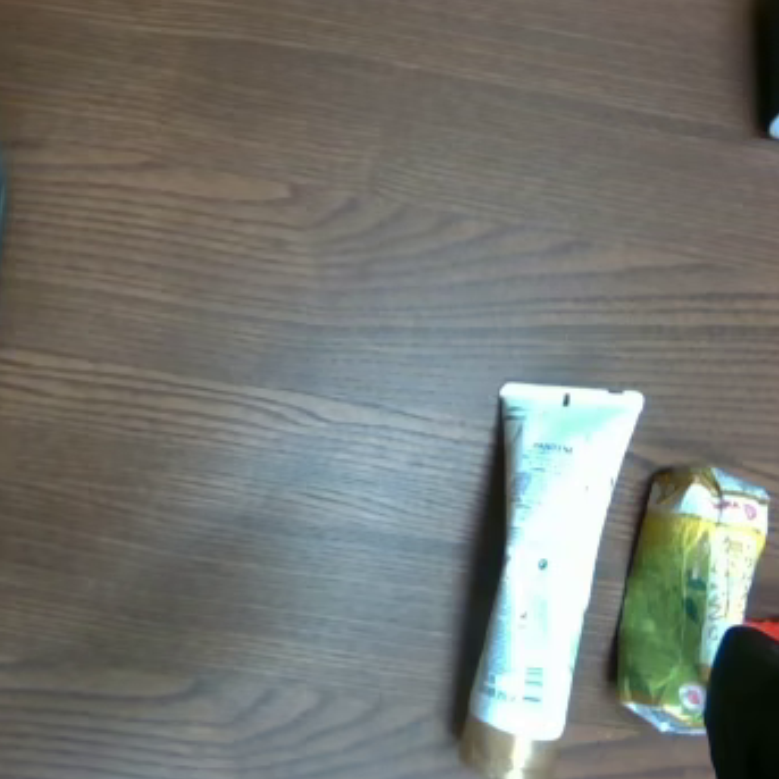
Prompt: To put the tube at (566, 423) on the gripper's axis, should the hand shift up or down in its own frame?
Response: down

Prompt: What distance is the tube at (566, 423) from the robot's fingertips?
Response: ~0.333 m

